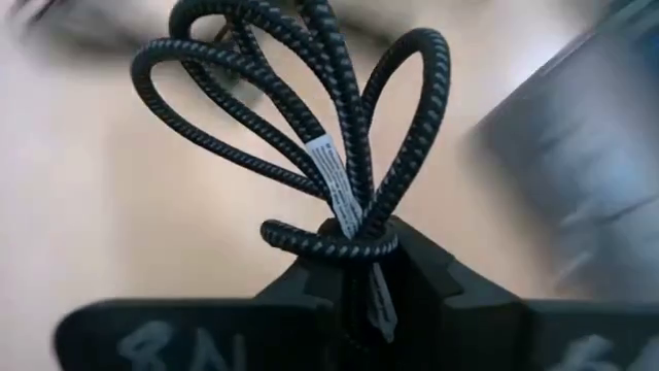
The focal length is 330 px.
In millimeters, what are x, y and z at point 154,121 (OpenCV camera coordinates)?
(-96, -36, 183)

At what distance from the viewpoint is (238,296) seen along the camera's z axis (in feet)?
0.54

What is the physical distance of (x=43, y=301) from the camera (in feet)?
0.44

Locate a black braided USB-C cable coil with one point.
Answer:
(309, 113)

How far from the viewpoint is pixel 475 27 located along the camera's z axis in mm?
345

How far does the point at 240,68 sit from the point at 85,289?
4.91 inches

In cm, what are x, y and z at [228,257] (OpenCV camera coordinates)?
(-5.1, 3.6, 16.9)

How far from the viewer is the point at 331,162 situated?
0.273 feet

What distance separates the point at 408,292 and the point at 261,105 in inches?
5.02

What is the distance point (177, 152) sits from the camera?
0.18 m

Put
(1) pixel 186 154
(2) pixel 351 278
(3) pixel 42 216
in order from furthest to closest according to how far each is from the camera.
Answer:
1. (1) pixel 186 154
2. (3) pixel 42 216
3. (2) pixel 351 278

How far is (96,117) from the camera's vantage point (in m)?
0.17

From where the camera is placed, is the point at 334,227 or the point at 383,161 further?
the point at 383,161

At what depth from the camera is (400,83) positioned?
0.27 m

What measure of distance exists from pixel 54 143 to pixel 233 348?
0.18 m

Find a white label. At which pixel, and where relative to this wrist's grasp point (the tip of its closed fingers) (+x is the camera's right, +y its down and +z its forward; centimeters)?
[335,177], offset (-0.9, -2.1, -2.6)

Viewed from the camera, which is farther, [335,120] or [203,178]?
[335,120]

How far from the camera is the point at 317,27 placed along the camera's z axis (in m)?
0.07
